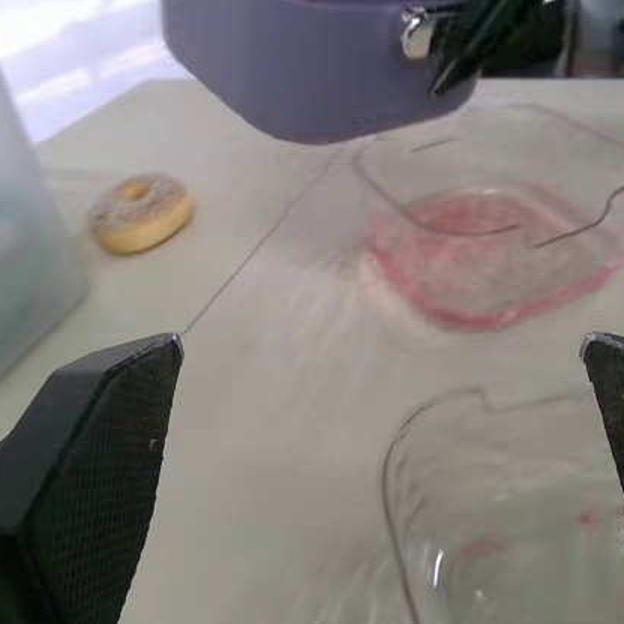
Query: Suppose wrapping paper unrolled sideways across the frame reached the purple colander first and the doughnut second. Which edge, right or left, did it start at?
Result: Right
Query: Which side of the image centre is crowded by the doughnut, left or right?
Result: Left
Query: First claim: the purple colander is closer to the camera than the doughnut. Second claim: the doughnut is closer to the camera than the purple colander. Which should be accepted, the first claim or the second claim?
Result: The first claim
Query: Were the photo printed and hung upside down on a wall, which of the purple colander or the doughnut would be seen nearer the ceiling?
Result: The doughnut
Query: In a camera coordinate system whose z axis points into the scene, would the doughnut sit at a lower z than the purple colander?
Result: No
